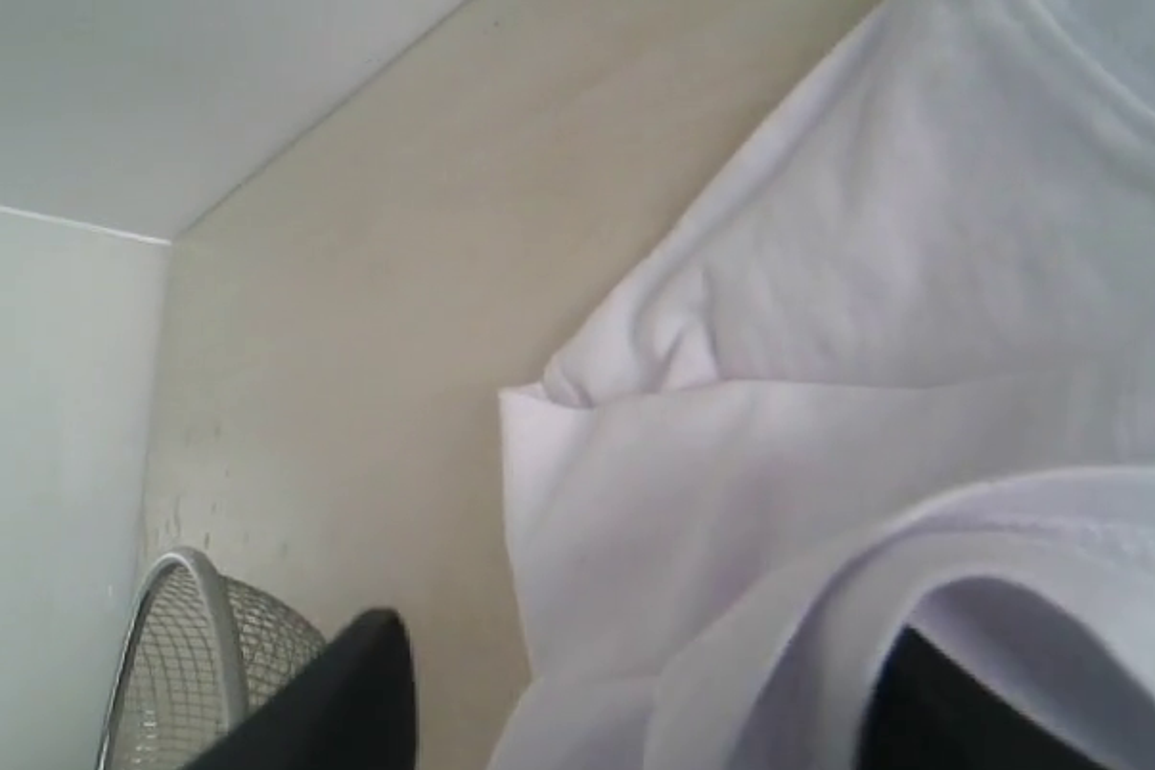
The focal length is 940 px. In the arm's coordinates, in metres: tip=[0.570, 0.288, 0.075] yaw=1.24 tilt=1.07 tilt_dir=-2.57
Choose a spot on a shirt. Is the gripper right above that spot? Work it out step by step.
Shirt: pixel (864, 382)
Going straight down, the gripper lands at: (948, 667)
Offset right in the image ≈ -0.014 m
Offset up in the image ≈ 0.052 m
Image right, in the arm's axes = (cos(yaw), sin(yaw)) = (cos(1.24), sin(1.24)) = (0.325, 0.946)
Image up, in the arm's axes = (-sin(yaw), cos(yaw)) = (-0.946, 0.325)
Move = offset right * image right + offset up * image up = -0.014 * (0.325, 0.946) + 0.052 * (-0.946, 0.325) = (-0.054, 0.004) m
New position = tip + move = (0.570, 0.288) + (-0.054, 0.004) = (0.516, 0.292) m
Distance to move = sqrt((-0.054)^2 + 0.004^2) = 0.054 m
Lined up (within 0.02 m)? 0.054 >= 0.02, so no
